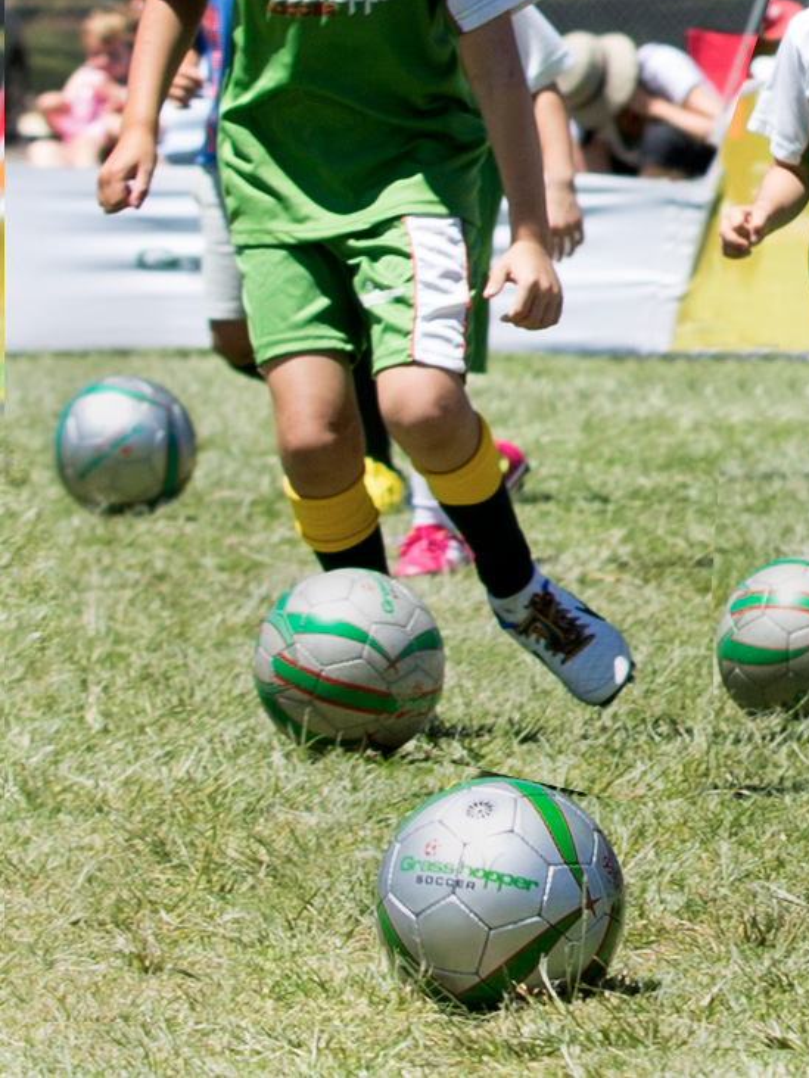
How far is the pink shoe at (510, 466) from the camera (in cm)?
1443.7
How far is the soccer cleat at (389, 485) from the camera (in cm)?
1454.7
